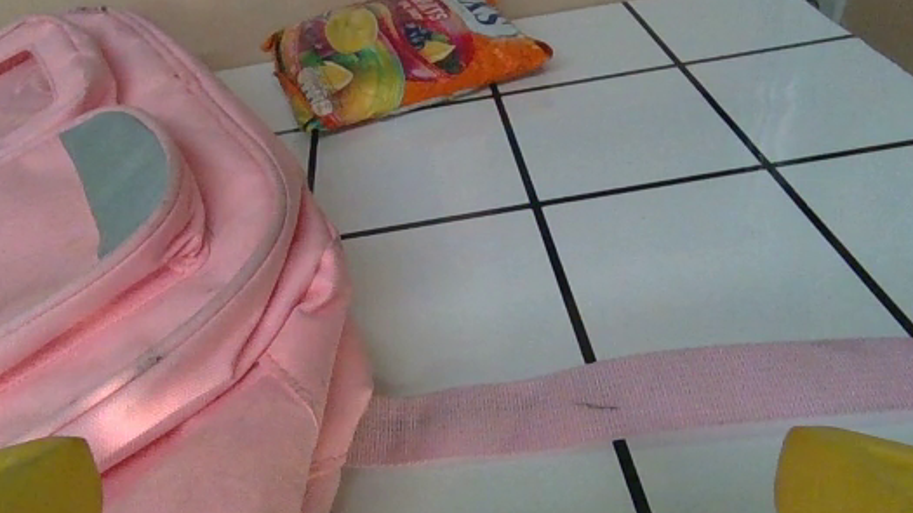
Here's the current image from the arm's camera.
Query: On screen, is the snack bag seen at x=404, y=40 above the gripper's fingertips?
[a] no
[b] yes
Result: b
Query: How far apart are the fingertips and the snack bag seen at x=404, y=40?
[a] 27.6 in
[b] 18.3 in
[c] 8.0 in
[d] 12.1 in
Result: d
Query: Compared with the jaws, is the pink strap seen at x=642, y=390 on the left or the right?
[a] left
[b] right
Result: b
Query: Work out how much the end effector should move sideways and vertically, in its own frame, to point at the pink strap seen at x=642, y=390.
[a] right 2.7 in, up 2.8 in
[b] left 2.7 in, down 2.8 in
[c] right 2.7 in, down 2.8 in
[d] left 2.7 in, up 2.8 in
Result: c
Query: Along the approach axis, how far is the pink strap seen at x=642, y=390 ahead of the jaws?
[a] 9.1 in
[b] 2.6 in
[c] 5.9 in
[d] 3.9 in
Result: d
